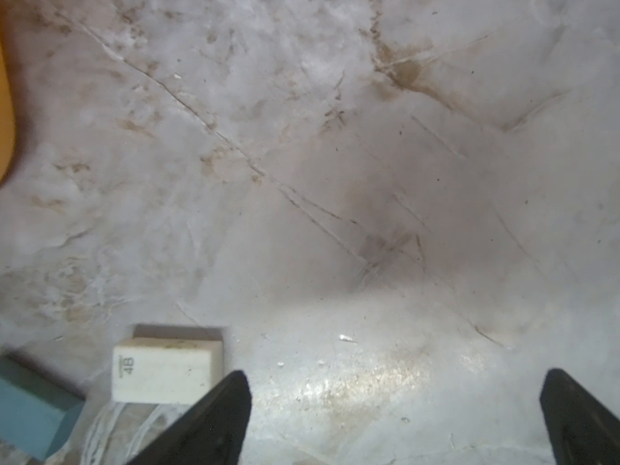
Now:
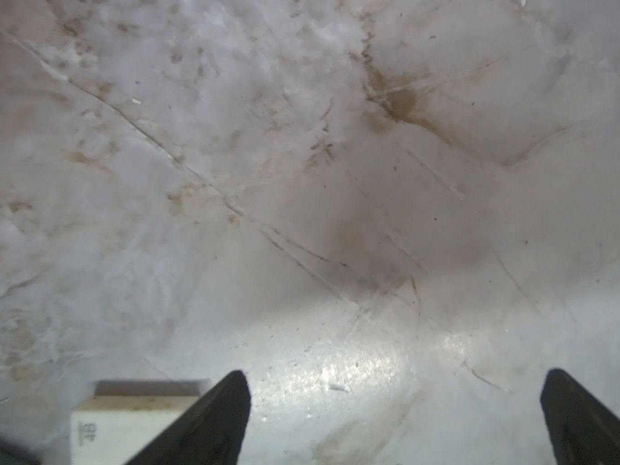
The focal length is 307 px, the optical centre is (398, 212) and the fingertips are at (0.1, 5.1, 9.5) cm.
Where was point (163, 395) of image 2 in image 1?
[191, 339]
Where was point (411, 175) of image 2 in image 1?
[415, 138]
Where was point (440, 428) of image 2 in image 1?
[445, 383]
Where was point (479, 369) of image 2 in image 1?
[482, 326]
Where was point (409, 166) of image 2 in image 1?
[414, 130]
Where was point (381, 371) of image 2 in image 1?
[388, 324]
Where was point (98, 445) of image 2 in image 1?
[135, 378]
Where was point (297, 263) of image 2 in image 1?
[312, 219]
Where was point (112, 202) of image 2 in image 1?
[154, 164]
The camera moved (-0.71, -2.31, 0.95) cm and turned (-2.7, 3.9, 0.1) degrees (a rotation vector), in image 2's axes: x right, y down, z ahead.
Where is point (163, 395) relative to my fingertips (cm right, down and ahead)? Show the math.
In image 1: (191, 339)
Lens distortion: small
Corrected for the turn = (191, 339) rotated by (2.7, -3.9, -0.1) degrees = (164, 329)
Disparity in y = 329 − 395 = -66 px
Pixels from centre = 329 − 212 = 117 px
Depth = (focal length × move down − pixels from centre × move ahead) ÷ disparity = (307 × (-2.31) − 117 × 0.95) ÷ (-66) = (-709.17 − 111.15) ÷ (-66) = -820.32 ÷ (-66) = 12.4 cm
Right of the camera ≈ -9.5 cm
Down from the camera ≈ 6.9 cm
Offset = (right, down, depth) − fingertips = (-9.5, 6.9, 12.4) − (0.1, 5.1, 9.5) = (-9.6, 1.8, 2.9) cm
Is that point where the fingertips would close? no
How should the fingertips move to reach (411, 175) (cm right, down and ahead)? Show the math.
In image 1: (415, 138)
Lens distortion: small
Corrected for the turn = (415, 138) rotated by (2.7, -3.9, -0.1) degrees = (394, 123)
Disparity in y = 123 − 175 = -52 px
Pixels from centre = 123 − 212 = -89 px
Depth = (focal length × move down − pixels from centre × move ahead) ÷ disparity = (307 × (-2.31) − (-89) × 0.95) ÷ (-52) = (-709.17 − (-84.55)) ÷ (-52) = -624.62 ÷ (-52) = 12.0 cm
Right of the camera = (x − centre x) × depth ÷ focal length = (411 − 398) × 12.0 ÷ 307 = 0.5 cm
Down from the camera = (y − centre y) × depth ÷ focal length = (175 − 212) × 12.0 ÷ 307 = -1.4 cm
Offset = (right, down, depth) − fingertips = (0.5, -1.4, 12.0) − (0.1, 5.1, 9.5) = (0.4, -6.5, 2.5) cm
Is that point where the fingertips would close? no
